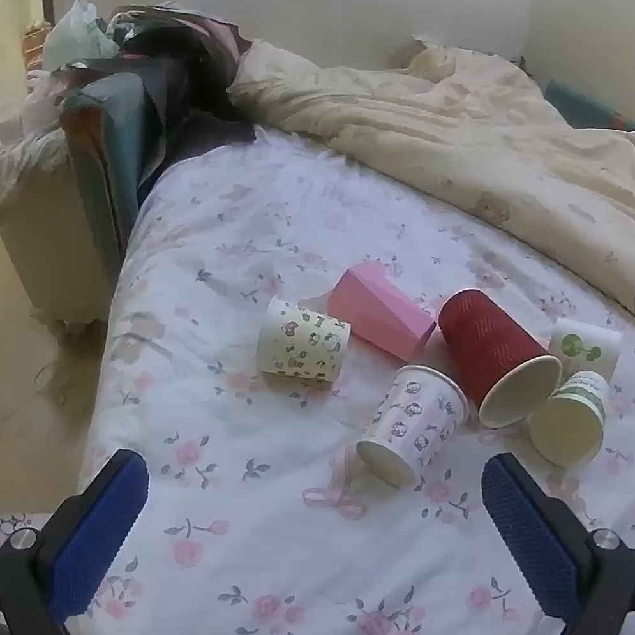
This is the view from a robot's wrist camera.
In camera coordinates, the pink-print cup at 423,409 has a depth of 10.5 in.
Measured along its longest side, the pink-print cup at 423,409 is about 3.5 in.
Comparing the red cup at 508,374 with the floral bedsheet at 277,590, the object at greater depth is the red cup.
